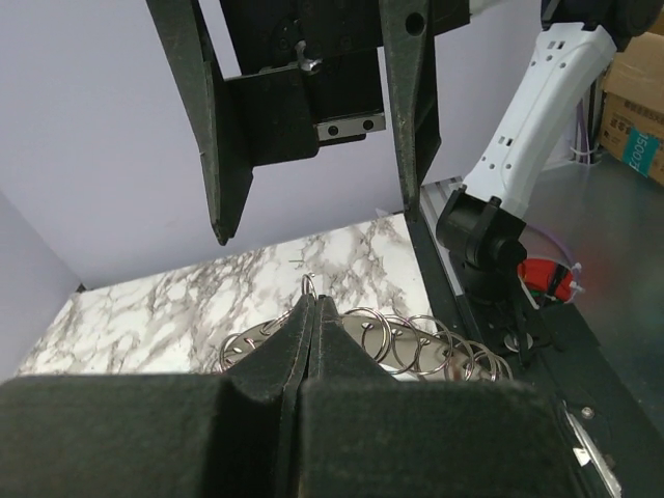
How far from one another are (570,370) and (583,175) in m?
0.39

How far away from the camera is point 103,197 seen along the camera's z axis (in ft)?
2.53

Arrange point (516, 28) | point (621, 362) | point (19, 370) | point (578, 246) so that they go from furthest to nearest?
1. point (19, 370)
2. point (516, 28)
3. point (578, 246)
4. point (621, 362)

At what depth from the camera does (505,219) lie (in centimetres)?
42.5

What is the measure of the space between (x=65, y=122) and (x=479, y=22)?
696 mm

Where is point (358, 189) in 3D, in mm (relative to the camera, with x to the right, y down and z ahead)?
(45, -123, 777)

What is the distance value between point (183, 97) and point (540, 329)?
44.5 centimetres

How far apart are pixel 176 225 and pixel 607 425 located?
2.467 feet

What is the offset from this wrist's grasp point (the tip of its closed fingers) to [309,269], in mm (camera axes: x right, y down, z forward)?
(-36, 7, 541)

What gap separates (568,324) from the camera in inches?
18.37

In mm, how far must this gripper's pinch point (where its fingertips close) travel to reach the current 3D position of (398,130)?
76

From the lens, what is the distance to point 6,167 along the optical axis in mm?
729

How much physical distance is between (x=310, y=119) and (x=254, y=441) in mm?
195

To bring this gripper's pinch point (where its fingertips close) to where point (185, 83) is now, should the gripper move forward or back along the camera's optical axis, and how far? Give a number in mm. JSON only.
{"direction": "forward", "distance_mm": 32}

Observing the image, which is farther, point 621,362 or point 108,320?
point 108,320

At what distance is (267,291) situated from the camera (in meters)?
0.68

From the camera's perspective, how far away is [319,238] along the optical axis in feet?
2.48

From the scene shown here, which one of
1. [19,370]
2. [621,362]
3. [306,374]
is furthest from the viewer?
[19,370]

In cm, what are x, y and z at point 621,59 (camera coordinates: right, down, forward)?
(41.1, -27.8, 57.5)

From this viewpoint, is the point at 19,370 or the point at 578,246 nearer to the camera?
the point at 578,246

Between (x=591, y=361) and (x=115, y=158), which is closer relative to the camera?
(x=591, y=361)

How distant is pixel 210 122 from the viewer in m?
0.18

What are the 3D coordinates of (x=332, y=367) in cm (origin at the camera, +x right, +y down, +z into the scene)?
(0.0, 2.3, 8.2)

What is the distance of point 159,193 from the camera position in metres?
0.77

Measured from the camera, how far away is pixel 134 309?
2.427 feet

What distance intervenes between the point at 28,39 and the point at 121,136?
0.18 m

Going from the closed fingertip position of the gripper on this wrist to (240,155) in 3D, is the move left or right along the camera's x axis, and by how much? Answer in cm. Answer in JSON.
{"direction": "left", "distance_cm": 4.2}
